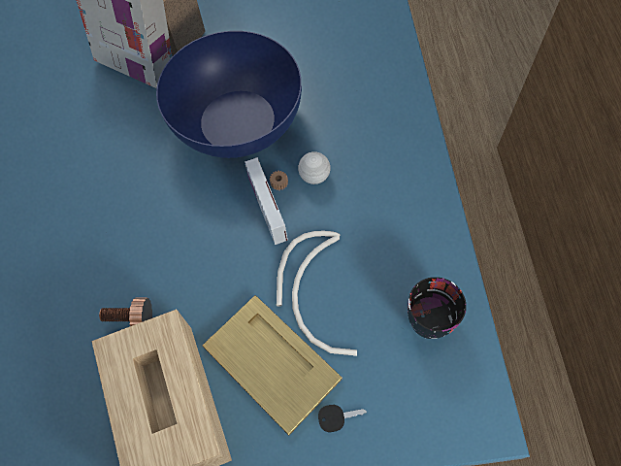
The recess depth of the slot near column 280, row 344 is 0.6 centimetres.
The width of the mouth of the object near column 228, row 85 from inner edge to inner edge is 17.6 centimetres.
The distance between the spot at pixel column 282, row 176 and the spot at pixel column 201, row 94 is 17.2 centimetres.
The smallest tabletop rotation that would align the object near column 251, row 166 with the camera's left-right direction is 69°.
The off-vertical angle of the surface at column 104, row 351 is 90°.
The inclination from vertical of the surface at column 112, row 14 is 12°.
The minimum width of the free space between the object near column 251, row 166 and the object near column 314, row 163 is 4.3 centimetres.
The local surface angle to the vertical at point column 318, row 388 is 90°.
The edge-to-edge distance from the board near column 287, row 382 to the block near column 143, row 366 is 0.7 centimetres.
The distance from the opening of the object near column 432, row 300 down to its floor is 4.6 centimetres.
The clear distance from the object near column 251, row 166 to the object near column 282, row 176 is 0.6 centimetres.
